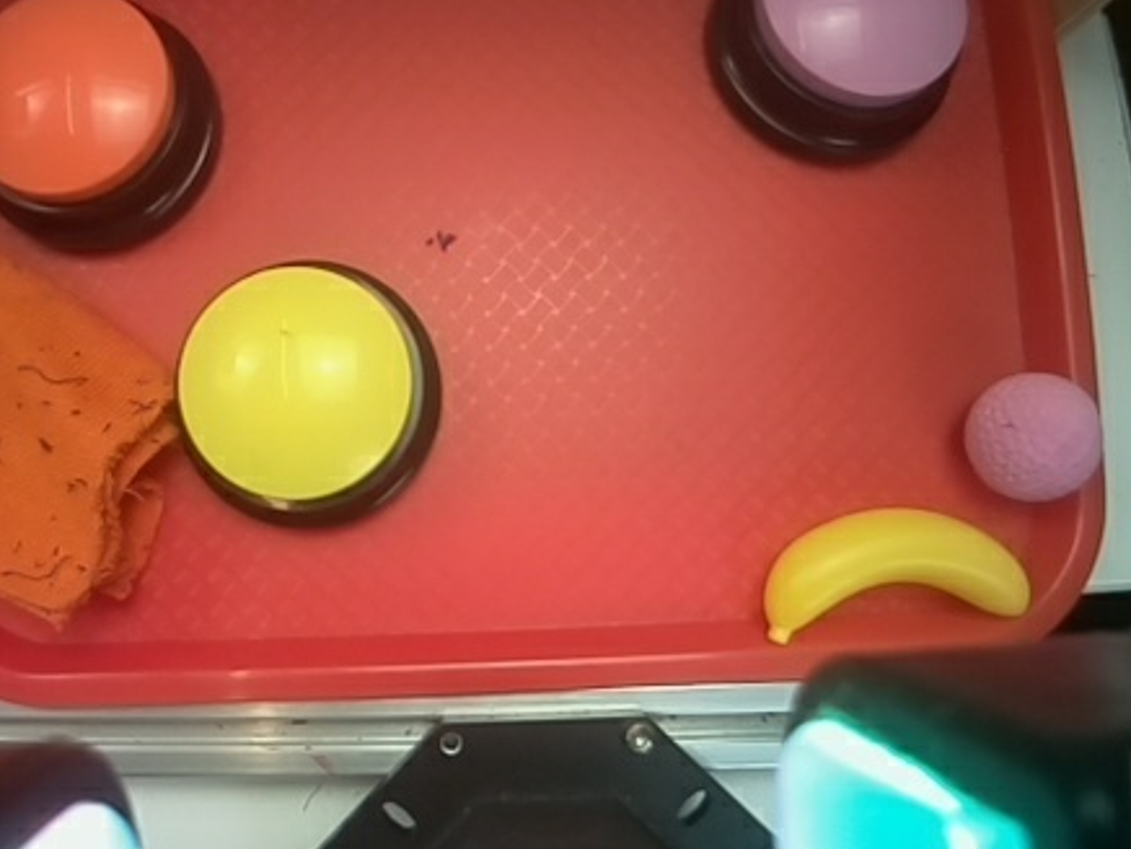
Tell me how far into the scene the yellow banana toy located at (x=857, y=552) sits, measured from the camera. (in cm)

Roughly 27.1 cm from the viewpoint.

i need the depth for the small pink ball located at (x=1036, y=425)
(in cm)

26.3 cm from the camera.

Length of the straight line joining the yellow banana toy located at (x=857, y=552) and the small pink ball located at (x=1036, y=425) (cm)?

Close to 6.9 cm.

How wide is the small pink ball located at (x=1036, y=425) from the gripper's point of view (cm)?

Around 4.1 cm across.

